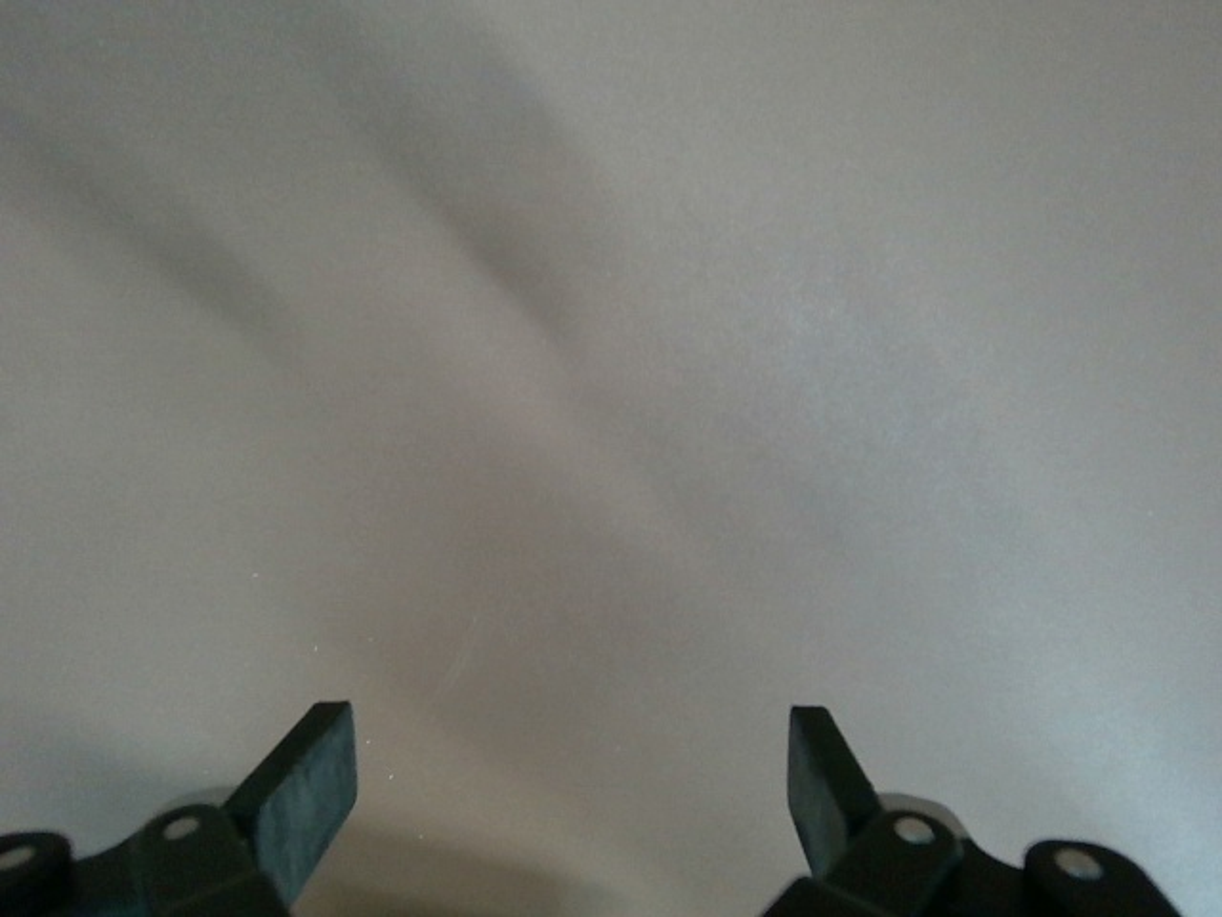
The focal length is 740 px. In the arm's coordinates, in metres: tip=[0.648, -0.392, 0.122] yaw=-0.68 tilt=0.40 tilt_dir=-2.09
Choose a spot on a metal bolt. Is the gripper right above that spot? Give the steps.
Metal bolt: pixel (1075, 860)
Where the gripper would land: (564, 473)
Gap right in the picture: about 0.067 m
Gap up in the picture: about 0.041 m (as if seen from straight overhead; perspective puts the point's pixel below the landing spot)
Picture right, in the arm's axes = (cos(yaw), sin(yaw)) = (cos(-0.68), sin(-0.68)) = (0.778, -0.629)
Picture up, in the arm's axes = (-sin(yaw), cos(yaw)) = (0.629, 0.778)
Move = gap right * picture right + gap up * picture up = 0.067 * (0.778, -0.629) + 0.041 * (0.629, 0.778) = (0.078, -0.010) m
Target = tip + move = (0.648, -0.392) + (0.078, -0.010) = (0.726, -0.402) m
Length of the move = sqrt(0.078^2 + (-0.010)^2) = 0.079 m
Lined up (within 0.02 m)? 0.079 >= 0.02, so no
